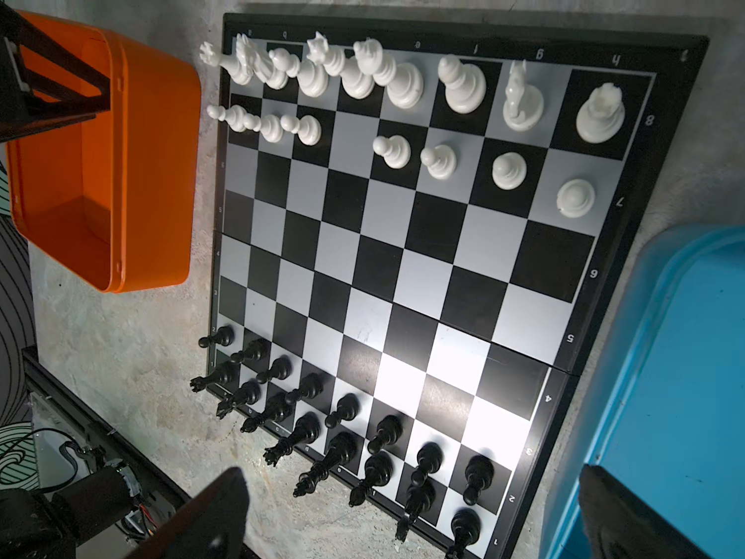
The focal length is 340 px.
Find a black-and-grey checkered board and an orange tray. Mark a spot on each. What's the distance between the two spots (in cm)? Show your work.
Black-and-grey checkered board: pixel (405, 280), depth ≈ 20.2 cm
Orange tray: pixel (114, 227), depth ≈ 25.6 cm
Offset in the image plane ≈ 22.7 cm
Depth offset = 25.6 - 20.2 = 5.4 cm
Total distance = sqrt(offset in the image plane^2 + depth offset^2) = sqrt(22.7^2 + 5.4^2) = 23.3 cm
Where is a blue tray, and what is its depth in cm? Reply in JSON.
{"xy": [727, 417], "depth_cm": 15.6}
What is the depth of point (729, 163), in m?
0.145
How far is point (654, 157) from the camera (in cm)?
14.3
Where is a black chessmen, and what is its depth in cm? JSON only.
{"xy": [306, 429], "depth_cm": 24.5}
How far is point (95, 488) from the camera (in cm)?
38.4
